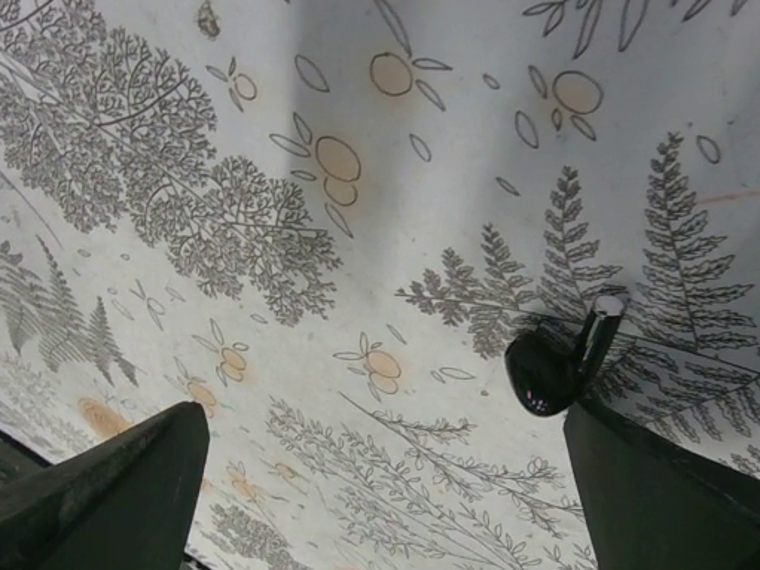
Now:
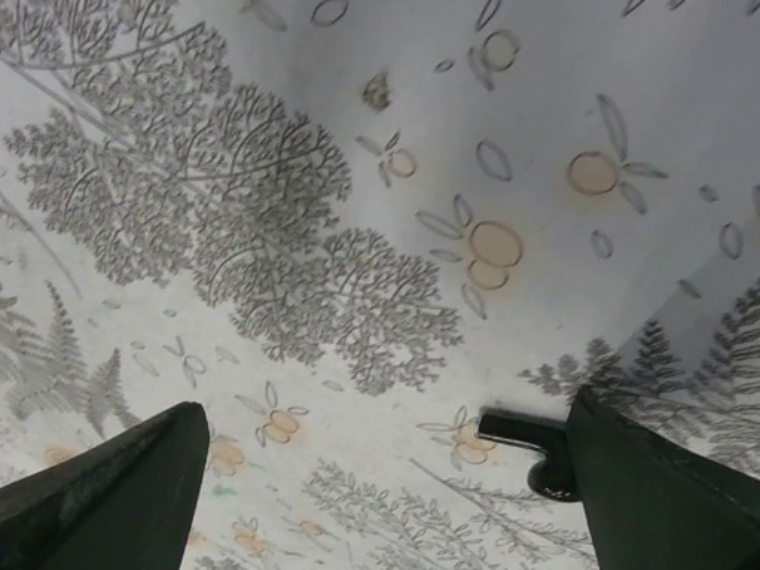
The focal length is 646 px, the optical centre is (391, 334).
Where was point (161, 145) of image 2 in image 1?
[76, 95]
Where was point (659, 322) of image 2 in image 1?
[493, 225]
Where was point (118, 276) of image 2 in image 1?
[81, 224]
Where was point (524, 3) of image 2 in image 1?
out of view
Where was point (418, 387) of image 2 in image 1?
[322, 314]
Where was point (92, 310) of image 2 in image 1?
[73, 260]
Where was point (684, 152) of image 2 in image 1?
[458, 40]
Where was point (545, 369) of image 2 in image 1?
[415, 287]
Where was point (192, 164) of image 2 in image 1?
[101, 110]
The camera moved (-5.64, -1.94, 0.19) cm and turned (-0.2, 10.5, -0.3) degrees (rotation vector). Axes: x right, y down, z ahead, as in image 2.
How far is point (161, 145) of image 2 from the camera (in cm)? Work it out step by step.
Match in image 1: (76, 95)
Lens distortion: small
Corrected for the turn = (76, 95) rotated by (0.2, -10.5, 0.3) degrees = (-86, 62)
Disparity in x = -86 − 161 = -247 px
Pixels from centre = -86 − 391 = -477 px
Depth = (focal length × move right − pixels from centre × move ahead) ÷ disparity = (646 × (-5.64) − (-477) × 0.19) ÷ (-247) = (-3643.44 − (-90.63)) ÷ (-247) = -3552.81 ÷ (-247) = 14.4 cm
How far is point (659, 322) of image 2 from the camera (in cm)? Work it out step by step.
Match in image 1: (493, 225)
Lens distortion: small
Corrected for the turn = (493, 225) rotated by (0.2, -10.5, 0.3) degrees = (374, 224)
Disparity in x = 374 − 659 = -285 px
Pixels from centre = 374 − 391 = -17 px
Depth = (focal length × move right − pixels from centre × move ahead) ÷ disparity = (646 × (-5.64) − (-17) × 0.19) ÷ (-285) = (-3643.44 − (-3.23)) ÷ (-285) = -3640.21 ÷ (-285) = 12.8 cm
